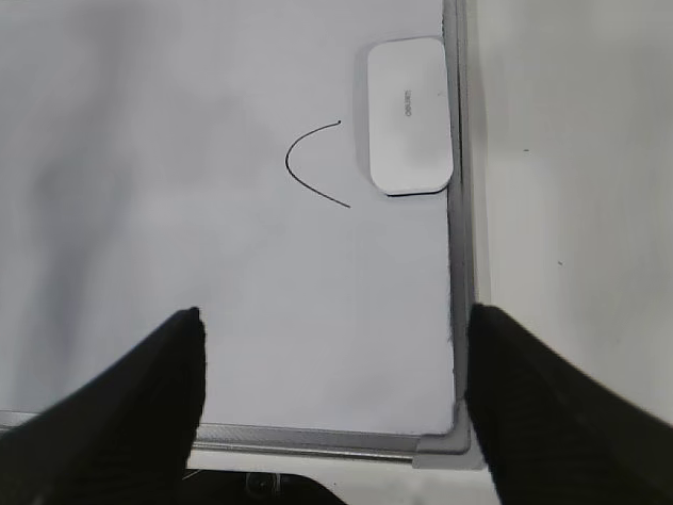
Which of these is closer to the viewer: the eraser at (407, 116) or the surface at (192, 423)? Checking the eraser at (407, 116) against the surface at (192, 423), the one with less depth is the surface at (192, 423).
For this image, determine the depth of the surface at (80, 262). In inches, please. Relative to the camera, the surface at (80, 262) sits at a depth of 17.6 inches.
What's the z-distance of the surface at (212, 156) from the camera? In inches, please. The z-distance from the camera to the surface at (212, 156) is 17.8 inches.
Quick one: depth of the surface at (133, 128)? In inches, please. From where the picture was taken, the surface at (133, 128) is about 18.6 inches away.
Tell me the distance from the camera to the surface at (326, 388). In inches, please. Measured from the camera, the surface at (326, 388) is 15.0 inches away.
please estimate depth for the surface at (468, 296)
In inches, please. The camera sees the surface at (468, 296) at a depth of 15.0 inches.
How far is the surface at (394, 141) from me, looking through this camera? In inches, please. The distance from the camera to the surface at (394, 141) is 15.7 inches.
